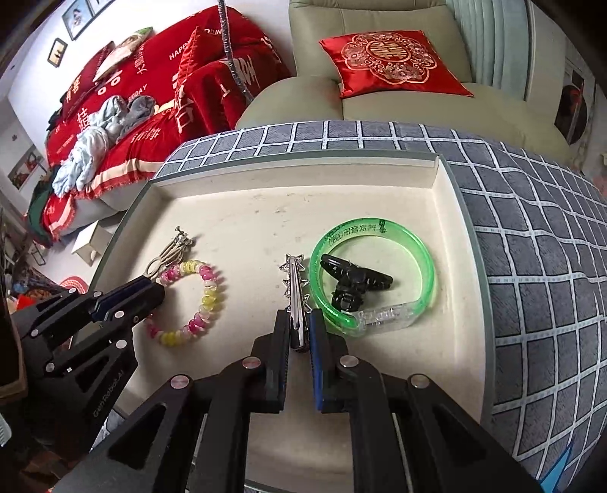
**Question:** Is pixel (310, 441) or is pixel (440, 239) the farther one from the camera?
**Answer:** pixel (440, 239)

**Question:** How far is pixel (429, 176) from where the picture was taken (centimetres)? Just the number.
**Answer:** 15.3

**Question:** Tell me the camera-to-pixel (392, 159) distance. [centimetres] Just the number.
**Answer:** 15.2

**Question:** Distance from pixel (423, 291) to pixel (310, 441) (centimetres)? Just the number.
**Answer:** 10.5

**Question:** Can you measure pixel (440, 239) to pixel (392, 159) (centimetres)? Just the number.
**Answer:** 6.8

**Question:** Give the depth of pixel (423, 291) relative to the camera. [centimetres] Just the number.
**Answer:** 11.9

